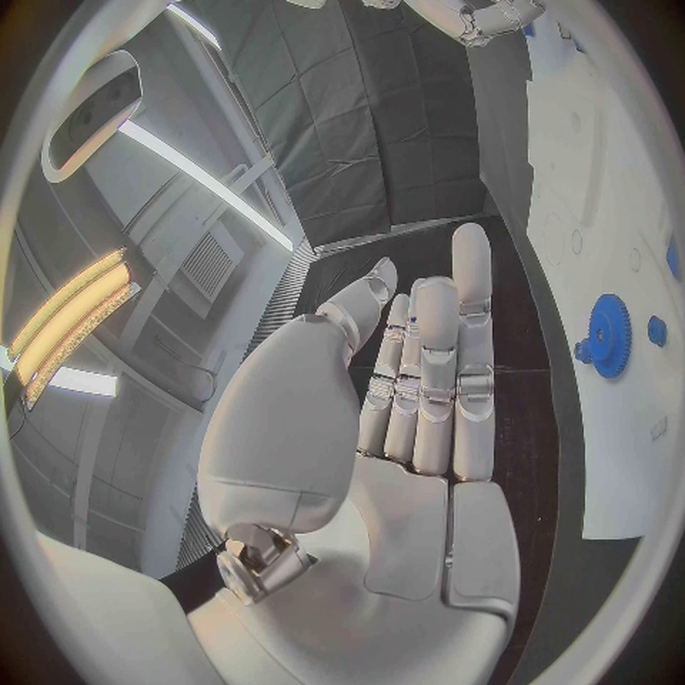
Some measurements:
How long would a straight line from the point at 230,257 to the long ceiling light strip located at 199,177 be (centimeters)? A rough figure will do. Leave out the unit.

77

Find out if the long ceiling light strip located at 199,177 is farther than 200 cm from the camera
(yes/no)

no

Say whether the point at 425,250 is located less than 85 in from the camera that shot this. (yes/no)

yes

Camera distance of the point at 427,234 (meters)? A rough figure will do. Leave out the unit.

1.19

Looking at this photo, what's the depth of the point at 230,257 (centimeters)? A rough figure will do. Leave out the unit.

167

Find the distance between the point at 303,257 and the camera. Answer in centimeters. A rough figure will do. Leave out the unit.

168

